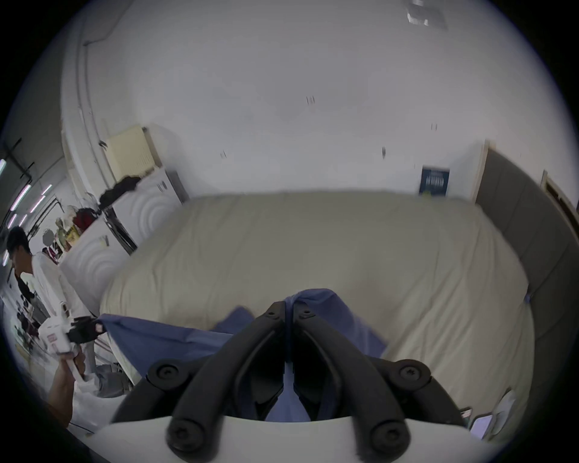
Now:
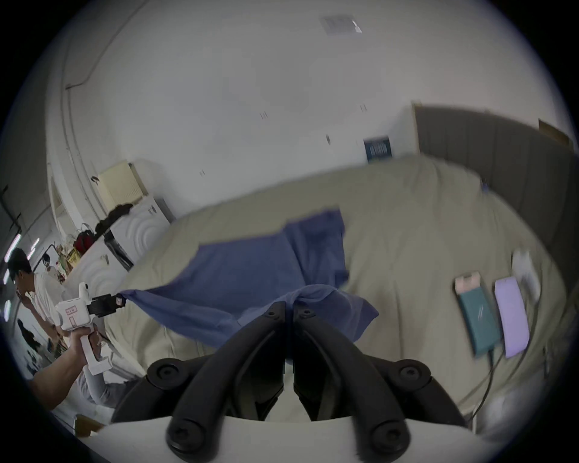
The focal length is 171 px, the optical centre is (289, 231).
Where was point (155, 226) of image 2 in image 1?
[164, 205]
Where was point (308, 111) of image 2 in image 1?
[370, 114]
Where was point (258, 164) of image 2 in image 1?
[294, 161]
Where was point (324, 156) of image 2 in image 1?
[374, 172]
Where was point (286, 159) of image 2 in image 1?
[329, 164]
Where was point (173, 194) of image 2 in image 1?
[188, 171]
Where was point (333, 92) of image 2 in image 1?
[407, 100]
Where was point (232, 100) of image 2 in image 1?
[276, 76]
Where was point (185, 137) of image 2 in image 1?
[209, 110]
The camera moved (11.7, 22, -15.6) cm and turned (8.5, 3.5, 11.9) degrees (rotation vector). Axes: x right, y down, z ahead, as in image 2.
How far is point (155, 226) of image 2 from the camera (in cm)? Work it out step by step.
In image 1: (164, 205)
Lens distortion: too large to triangulate
Estimated depth ≈ 132.0 cm
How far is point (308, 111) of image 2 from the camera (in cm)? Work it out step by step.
In image 1: (370, 114)
Lens distortion: too large to triangulate
Estimated depth ≈ 89.0 cm
